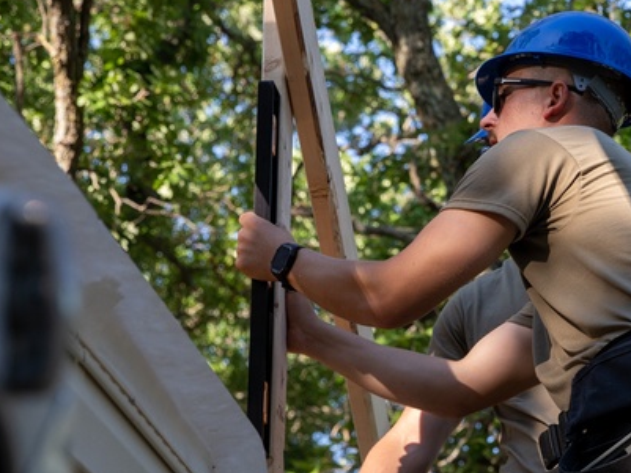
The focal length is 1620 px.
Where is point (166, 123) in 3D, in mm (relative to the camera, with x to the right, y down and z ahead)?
(-1071, -819, 11859)

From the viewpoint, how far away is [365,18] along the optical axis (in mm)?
12616

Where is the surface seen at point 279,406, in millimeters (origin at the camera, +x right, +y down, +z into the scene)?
(-85, 407, 3953)

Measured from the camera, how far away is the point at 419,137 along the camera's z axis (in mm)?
11499

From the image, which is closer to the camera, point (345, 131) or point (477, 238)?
point (477, 238)

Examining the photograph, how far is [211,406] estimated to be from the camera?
258 cm

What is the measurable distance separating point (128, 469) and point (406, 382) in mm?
1525

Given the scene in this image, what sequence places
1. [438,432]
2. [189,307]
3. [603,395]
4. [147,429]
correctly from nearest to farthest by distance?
[147,429] → [603,395] → [438,432] → [189,307]

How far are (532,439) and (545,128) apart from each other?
0.83m

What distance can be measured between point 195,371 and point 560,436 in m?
0.82

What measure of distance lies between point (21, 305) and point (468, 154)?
10102mm

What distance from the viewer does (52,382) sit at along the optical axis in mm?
942

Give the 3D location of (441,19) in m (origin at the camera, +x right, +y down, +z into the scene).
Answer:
(1.15, -2.00, 14.88)

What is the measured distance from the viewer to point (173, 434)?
2.53 m

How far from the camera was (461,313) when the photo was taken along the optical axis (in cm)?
428

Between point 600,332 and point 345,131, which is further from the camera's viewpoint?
point 345,131

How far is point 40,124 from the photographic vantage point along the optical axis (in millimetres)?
12339

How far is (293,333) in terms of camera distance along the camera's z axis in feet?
12.6

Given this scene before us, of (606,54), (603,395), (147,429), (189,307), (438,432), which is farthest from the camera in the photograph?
(189,307)

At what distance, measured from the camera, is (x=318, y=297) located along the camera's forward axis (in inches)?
131

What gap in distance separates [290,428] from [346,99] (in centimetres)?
294

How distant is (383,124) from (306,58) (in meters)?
8.67

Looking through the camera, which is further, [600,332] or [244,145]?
[244,145]
